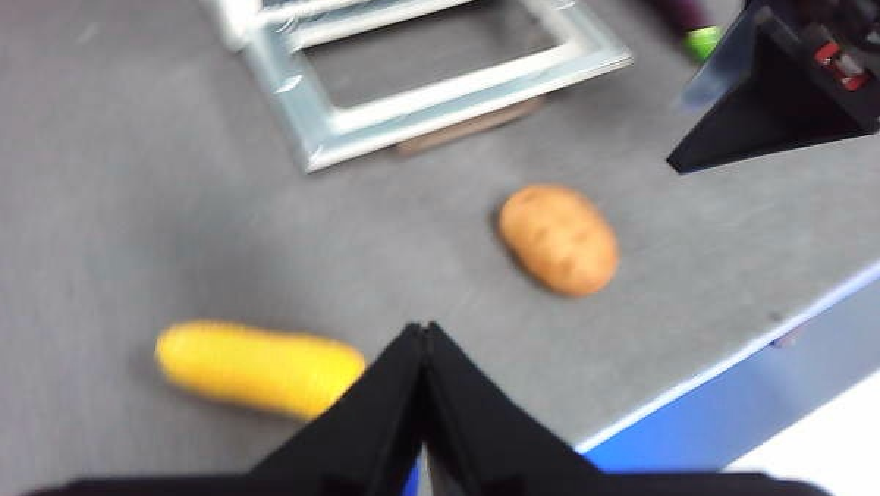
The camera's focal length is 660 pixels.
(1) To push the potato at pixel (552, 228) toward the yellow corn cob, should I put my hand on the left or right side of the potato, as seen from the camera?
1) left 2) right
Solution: 2) right
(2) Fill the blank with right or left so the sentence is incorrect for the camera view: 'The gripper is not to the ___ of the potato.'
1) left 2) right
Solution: 1) left
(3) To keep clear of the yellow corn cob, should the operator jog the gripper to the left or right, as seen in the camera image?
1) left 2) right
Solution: 2) right
